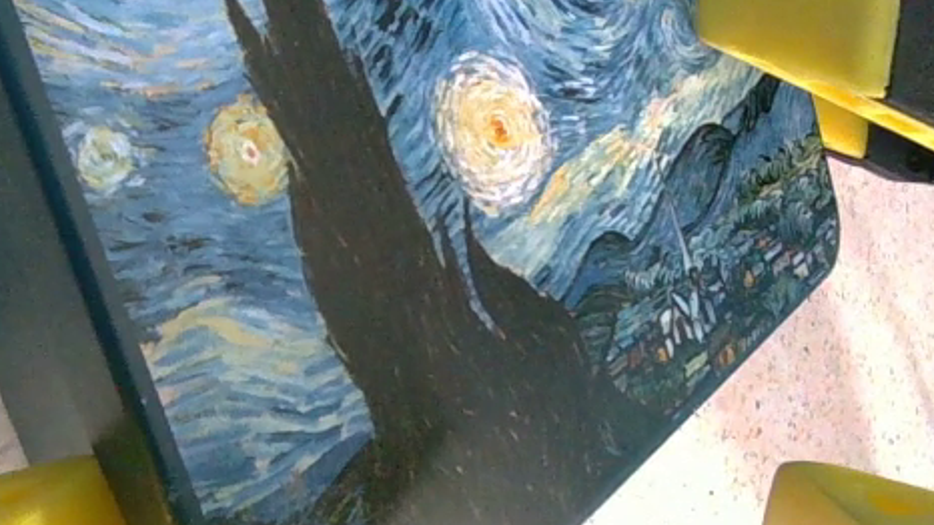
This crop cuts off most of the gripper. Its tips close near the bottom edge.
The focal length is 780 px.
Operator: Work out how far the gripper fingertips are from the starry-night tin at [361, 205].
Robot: 1.4 inches
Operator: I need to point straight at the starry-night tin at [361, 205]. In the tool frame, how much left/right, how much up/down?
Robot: 0.4 inches left, then 1.2 inches up
